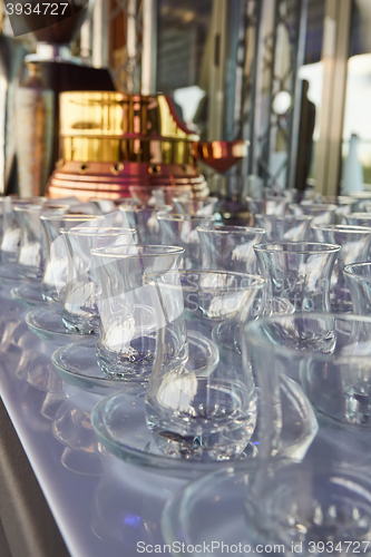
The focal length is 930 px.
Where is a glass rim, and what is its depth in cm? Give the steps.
Position in the image: (212, 272)
Edges: (148, 275), (266, 282)
Apparent size = sqrt((266 - 148)**2 + (282 - 275)**2) = 118 px
Physical size ~ 6.0 cm
Distance from the camera = focal length * physical size / apparent size = 930 * 6.0 / 118 = 47.3 cm
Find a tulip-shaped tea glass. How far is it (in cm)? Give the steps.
Position in the image: (204, 380)
Edges: (197, 458), (208, 271)
Apparent size = sqrt((208 - 197)**2 + (458 - 271)**2) = 187 px
Physical size ~ 9.3 cm
Distance from the camera = focal length * physical size / apparent size = 930 * 9.3 / 187 = 46.3 cm
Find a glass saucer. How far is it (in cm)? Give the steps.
Position in the image: (146, 451)
Edges: (99, 436), (315, 429)
Apparent size = sqrt((315 - 99)**2 + (436 - 429)**2) = 216 px
Physical size ~ 10.1 cm
Distance from the camera = focal length * physical size / apparent size = 930 * 10.1 / 216 = 43.5 cm
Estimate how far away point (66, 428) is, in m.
0.487
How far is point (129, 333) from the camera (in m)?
0.541
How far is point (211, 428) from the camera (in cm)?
44.9
